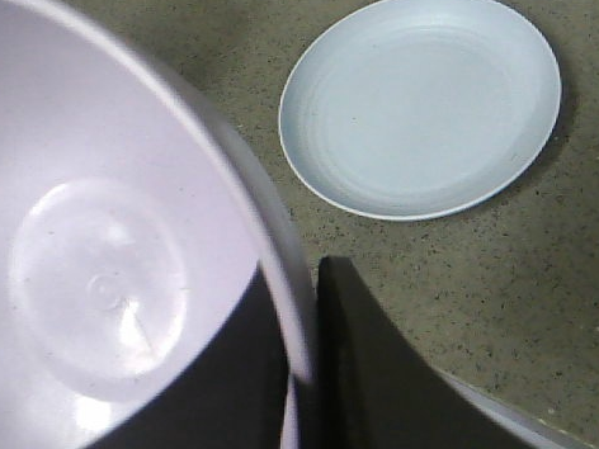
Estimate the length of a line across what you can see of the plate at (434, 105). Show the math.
Actual size: about 22.1 cm
Edges: (281, 105), (559, 105)
Size in pixels = 559 - 281 = 278 px
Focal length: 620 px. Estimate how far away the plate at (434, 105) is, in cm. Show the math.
Depth = focal length * actual size / size in pixels = 620 * 22.1 / 278 = 49.3 cm
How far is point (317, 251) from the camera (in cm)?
48.5
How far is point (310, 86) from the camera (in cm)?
55.6
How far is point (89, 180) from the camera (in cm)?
15.8
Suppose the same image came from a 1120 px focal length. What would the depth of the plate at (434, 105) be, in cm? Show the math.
Depth = focal length * actual size / size in pixels = 1120 * 22.1 / 278 = 89.0 cm
